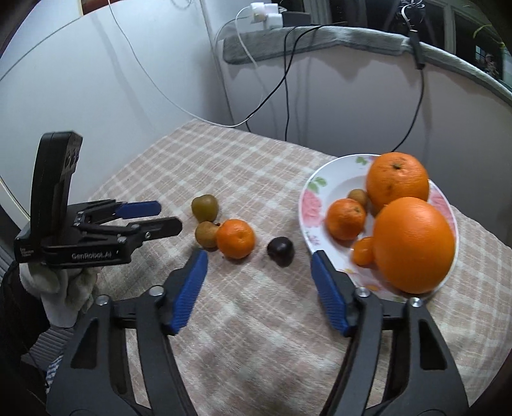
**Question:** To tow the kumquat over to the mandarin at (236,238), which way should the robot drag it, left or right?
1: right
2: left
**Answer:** 2: left

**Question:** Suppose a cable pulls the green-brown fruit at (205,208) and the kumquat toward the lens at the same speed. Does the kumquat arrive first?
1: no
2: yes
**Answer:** 2: yes

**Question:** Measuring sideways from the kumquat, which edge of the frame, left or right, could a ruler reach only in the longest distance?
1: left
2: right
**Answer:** 1: left

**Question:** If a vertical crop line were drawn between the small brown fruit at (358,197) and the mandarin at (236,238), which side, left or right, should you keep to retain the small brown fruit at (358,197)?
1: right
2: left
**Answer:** 1: right

